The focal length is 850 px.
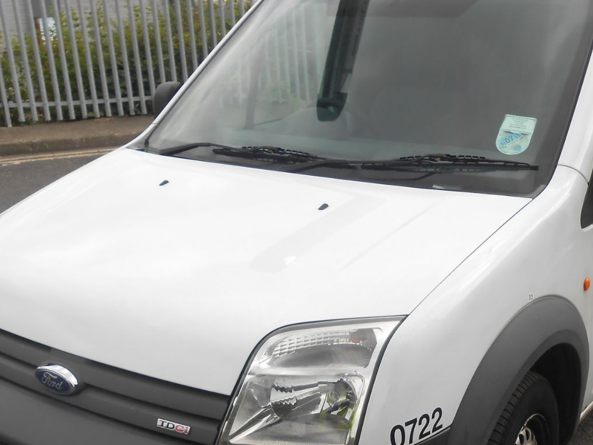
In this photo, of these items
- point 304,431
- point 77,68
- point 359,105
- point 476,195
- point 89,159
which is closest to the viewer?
point 304,431

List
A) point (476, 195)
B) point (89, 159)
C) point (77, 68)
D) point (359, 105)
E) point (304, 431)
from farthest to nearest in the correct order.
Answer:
1. point (77, 68)
2. point (89, 159)
3. point (359, 105)
4. point (476, 195)
5. point (304, 431)

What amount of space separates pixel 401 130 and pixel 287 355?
3.74ft

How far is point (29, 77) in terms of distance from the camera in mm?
11388

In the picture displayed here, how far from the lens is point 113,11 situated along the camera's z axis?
1209 centimetres

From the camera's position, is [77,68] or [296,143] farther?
[77,68]

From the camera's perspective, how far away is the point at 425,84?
2872 mm

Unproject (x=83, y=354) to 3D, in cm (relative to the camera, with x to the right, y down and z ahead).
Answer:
(-52, 33, 212)

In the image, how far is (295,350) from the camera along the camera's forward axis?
193 cm

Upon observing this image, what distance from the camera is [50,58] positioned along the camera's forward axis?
11427 mm

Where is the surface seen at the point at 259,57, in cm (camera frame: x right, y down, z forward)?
(-14, -64, 335)

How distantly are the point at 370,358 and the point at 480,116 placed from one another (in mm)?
1127

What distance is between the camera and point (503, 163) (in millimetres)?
2567

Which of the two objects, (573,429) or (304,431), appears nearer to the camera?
(304,431)

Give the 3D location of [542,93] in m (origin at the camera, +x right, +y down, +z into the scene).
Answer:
(0.77, -0.40, 2.68)

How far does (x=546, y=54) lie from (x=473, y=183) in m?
0.56

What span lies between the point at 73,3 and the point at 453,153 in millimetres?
10486

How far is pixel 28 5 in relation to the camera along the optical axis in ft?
37.6

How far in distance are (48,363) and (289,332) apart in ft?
2.12

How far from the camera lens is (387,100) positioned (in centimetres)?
290

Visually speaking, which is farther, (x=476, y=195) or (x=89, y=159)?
(x=89, y=159)

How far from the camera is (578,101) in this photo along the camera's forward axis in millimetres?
2613

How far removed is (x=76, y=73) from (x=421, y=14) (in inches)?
368
